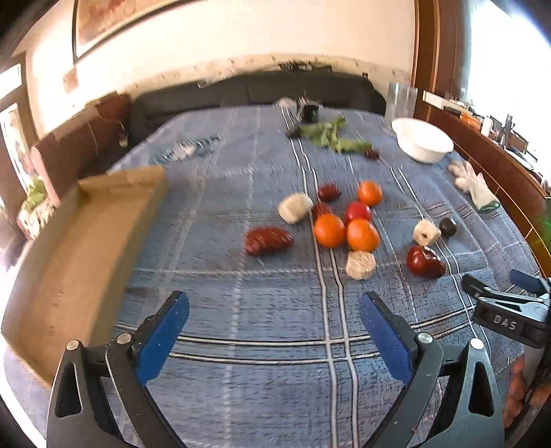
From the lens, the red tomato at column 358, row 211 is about 213 mm away.
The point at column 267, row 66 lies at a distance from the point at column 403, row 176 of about 1397 mm.
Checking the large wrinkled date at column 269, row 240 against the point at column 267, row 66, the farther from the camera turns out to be the point at column 267, row 66.
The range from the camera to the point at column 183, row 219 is 243 mm.
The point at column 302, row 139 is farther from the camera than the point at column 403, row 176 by 105 mm.
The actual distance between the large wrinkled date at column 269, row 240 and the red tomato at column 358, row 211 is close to 103 mm.
